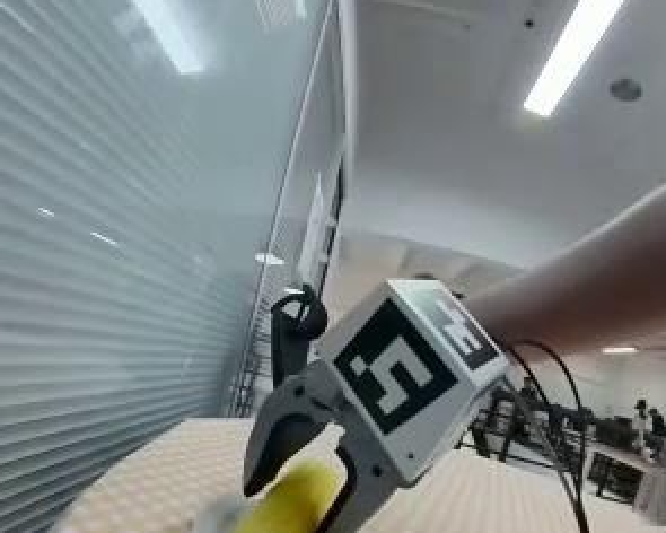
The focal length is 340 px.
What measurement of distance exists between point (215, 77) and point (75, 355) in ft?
1.758

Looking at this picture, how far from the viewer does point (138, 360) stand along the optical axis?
0.467 m

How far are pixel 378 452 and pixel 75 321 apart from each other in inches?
14.31

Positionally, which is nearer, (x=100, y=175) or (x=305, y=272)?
(x=100, y=175)

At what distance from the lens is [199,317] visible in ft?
2.226

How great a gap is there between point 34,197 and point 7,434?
24.8 cm

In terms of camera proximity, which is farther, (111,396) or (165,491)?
(111,396)

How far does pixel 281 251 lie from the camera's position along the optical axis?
4.056 feet

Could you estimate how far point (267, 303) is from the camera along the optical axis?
3.733 feet

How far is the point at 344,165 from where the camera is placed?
9.331ft

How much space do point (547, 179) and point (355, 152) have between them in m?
1.936

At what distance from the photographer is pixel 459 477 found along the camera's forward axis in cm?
54.8

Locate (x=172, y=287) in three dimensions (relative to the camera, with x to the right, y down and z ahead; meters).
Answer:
(-0.273, 0.026, 0.553)

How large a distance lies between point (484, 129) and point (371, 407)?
4010mm

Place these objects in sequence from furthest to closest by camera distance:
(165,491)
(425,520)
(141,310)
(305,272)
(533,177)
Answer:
(533,177) → (305,272) → (141,310) → (425,520) → (165,491)

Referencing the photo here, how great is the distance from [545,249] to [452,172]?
1139mm

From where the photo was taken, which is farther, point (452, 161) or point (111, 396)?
point (452, 161)

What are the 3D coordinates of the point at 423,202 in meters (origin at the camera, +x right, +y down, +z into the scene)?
(0.857, -0.626, 3.444)

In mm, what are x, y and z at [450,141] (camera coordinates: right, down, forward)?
(1174, -1278, 3579)

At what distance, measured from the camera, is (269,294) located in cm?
115.6

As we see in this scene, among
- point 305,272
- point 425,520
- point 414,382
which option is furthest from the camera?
point 305,272

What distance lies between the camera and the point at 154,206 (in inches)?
18.82

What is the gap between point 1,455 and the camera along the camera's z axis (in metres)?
0.205
